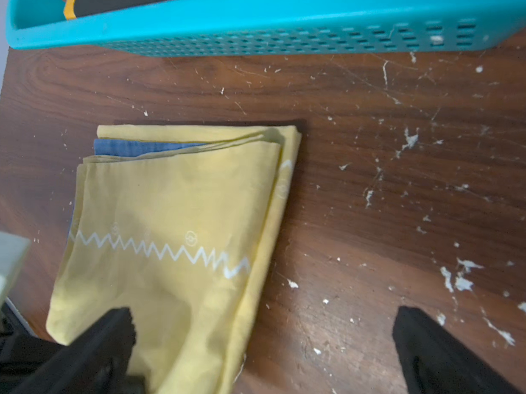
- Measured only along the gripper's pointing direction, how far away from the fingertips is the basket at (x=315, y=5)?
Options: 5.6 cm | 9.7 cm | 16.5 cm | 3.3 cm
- 3.3 cm
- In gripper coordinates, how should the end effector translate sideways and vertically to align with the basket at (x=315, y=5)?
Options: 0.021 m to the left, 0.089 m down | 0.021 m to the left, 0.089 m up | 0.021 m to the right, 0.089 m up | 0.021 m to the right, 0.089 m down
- 0.021 m to the right, 0.089 m up
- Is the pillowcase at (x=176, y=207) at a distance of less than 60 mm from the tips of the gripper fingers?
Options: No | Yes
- No
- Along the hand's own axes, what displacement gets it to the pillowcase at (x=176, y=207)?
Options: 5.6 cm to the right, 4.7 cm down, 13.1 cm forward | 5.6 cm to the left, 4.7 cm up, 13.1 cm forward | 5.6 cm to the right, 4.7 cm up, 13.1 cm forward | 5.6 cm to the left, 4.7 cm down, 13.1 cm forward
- 5.6 cm to the left, 4.7 cm down, 13.1 cm forward
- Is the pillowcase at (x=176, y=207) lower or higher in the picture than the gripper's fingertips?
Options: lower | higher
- higher
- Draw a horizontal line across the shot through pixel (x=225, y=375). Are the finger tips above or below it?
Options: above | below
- above
